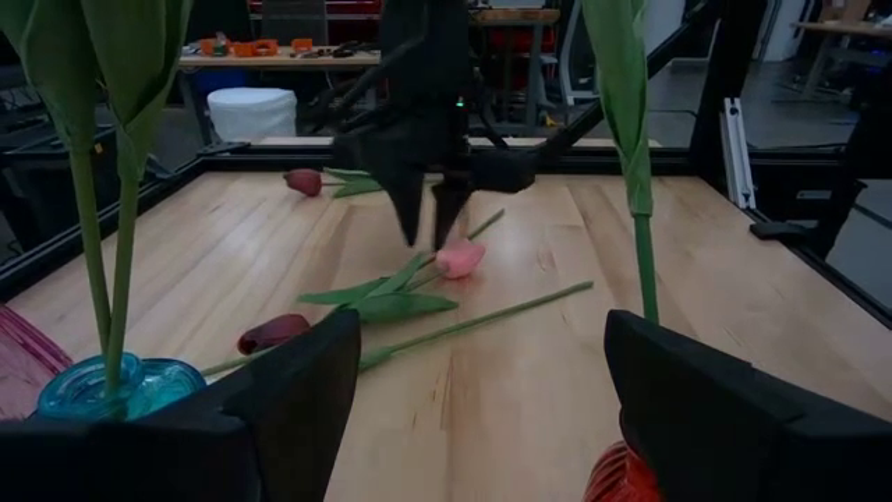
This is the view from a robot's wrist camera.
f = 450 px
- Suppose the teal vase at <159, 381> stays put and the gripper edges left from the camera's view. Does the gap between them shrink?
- yes
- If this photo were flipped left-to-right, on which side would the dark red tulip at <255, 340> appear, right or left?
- right
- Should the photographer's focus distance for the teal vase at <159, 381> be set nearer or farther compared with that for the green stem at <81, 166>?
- farther
